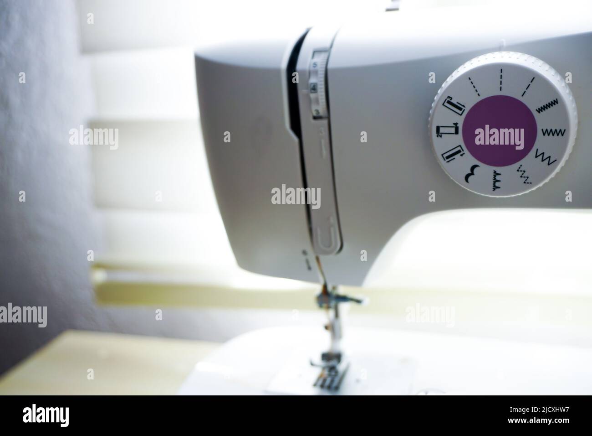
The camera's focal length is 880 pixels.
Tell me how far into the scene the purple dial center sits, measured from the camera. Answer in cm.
45.3 centimeters
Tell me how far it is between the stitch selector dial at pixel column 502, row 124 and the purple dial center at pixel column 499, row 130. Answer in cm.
0.4 centimeters
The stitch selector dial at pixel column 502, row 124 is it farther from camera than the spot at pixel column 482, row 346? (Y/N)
N
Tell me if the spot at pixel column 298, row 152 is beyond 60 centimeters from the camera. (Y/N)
N
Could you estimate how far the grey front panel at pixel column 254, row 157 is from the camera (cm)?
50.4 centimeters
